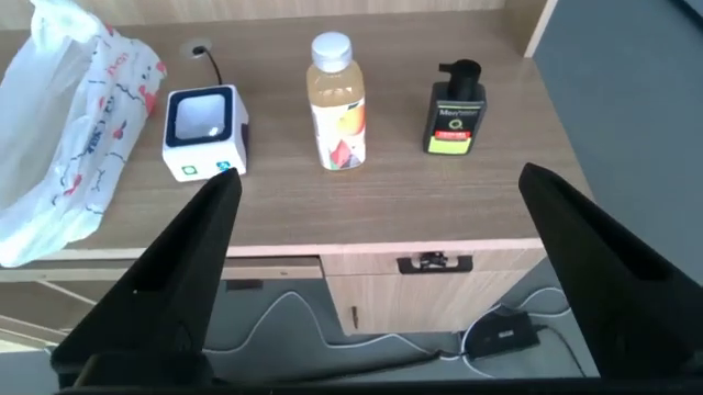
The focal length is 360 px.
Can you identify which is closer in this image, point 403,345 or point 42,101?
point 42,101

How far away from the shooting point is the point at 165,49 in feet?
2.087

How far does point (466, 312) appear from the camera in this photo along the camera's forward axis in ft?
2.690

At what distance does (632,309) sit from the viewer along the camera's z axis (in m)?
0.073

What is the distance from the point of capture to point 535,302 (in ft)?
3.791

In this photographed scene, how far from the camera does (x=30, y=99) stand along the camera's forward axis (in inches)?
18.48

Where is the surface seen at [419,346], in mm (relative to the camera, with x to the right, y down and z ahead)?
(209, 456, 1082)

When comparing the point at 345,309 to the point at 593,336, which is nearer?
the point at 593,336

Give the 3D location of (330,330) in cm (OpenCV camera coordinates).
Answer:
(-6.0, 40.1, 106.3)

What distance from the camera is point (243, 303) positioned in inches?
41.29

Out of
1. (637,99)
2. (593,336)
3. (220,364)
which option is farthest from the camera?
(637,99)

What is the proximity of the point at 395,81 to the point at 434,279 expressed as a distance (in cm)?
33.9

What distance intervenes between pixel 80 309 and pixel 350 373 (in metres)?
0.761

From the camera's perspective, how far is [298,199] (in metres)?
0.475

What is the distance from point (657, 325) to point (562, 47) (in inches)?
80.23

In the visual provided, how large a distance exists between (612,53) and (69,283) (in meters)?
2.229

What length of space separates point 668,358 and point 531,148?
50.2 centimetres

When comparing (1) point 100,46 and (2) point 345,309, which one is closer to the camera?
(1) point 100,46

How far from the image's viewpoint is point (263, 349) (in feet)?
3.248

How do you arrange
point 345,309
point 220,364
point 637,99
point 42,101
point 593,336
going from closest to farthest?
point 593,336 < point 42,101 < point 345,309 < point 220,364 < point 637,99

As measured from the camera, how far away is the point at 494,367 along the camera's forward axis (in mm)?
1076

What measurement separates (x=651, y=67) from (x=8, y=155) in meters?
2.251

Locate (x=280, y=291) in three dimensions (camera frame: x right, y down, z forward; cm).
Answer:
(-20.8, 28.3, 106.5)
